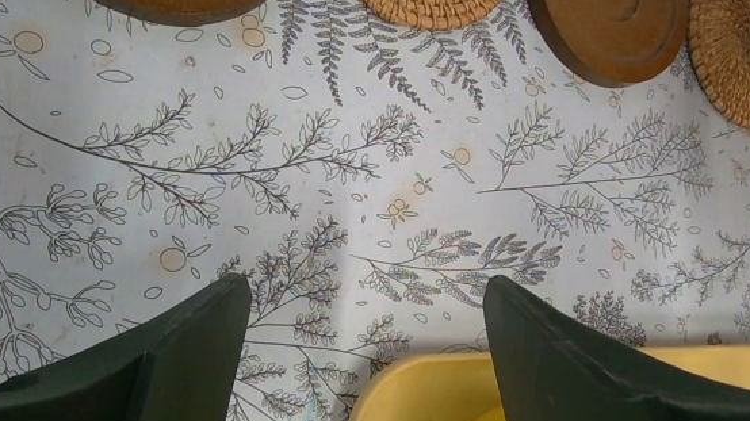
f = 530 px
Figure out the distance from the fingertips to the yellow tray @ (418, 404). Use a full sentence.
The separation between the fingertips and the yellow tray measures 3.9 in.
